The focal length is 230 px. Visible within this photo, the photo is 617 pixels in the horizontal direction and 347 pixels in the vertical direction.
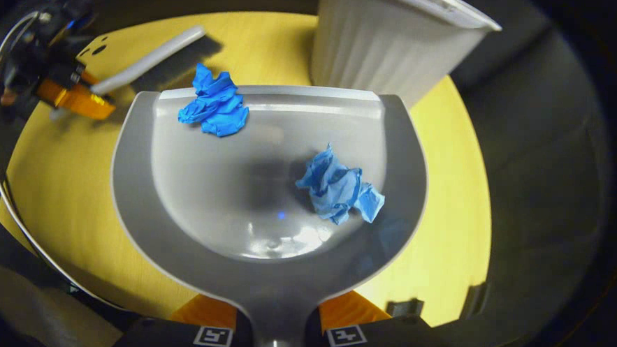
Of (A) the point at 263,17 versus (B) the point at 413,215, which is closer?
(B) the point at 413,215

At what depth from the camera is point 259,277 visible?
0.369ft

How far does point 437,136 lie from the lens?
321 millimetres

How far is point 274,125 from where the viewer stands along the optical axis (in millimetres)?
156

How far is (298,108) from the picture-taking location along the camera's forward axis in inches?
6.31

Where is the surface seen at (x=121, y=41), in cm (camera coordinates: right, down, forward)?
(-47.9, -41.6, 33.1)

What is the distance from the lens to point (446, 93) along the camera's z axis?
0.369 m

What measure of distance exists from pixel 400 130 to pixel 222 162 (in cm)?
13.1

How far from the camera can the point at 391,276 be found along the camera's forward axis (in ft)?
0.753

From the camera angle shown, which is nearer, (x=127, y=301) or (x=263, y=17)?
(x=127, y=301)

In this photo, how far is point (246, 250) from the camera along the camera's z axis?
0.132 metres

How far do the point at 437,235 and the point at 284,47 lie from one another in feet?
1.421

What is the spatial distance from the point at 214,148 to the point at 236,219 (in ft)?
0.193

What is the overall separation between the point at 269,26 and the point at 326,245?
50.3 cm

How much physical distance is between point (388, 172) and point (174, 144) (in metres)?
0.159

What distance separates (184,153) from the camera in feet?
0.463

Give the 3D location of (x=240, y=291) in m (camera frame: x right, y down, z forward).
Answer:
(-0.033, 0.069, 0.096)

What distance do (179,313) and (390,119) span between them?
196 millimetres

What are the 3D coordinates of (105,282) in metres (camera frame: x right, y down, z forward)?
(-0.257, 0.167, 0.164)

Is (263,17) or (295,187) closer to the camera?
(295,187)

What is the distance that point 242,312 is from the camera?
3.15 inches
